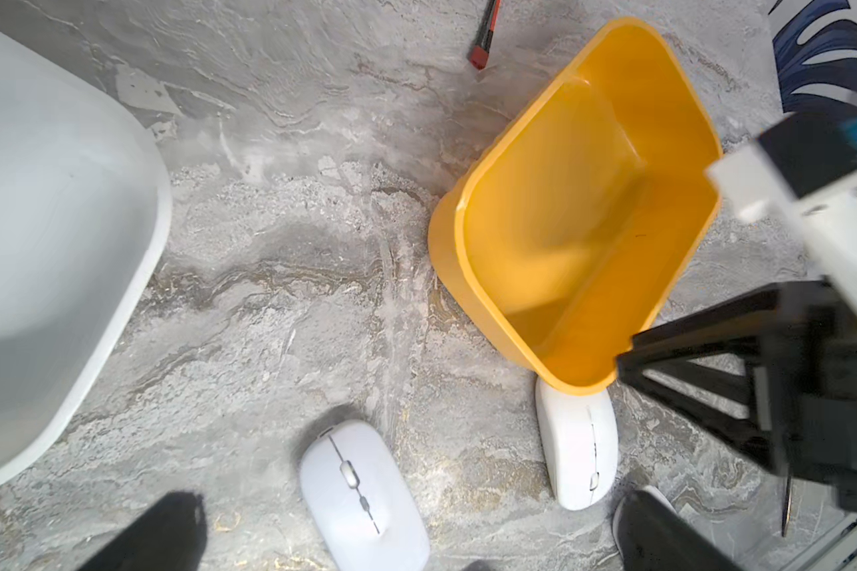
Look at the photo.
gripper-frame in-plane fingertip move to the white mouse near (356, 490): left by 3.4 centimeters; down by 14.1 centimeters
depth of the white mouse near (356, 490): 26.5 centimeters
